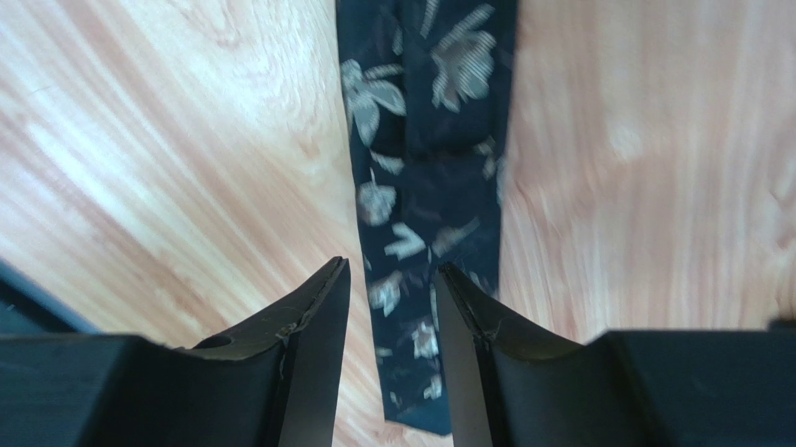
**Question:** What's the horizontal offset of the patterned fabric at (x=426, y=48) from the tool tip in this view?
**Answer:** 1.2 centimeters to the right.

**Question:** Along the approach axis only, how far from the fingertips to the patterned fabric at (x=426, y=48)?
**Answer:** Roughly 5.2 centimeters.

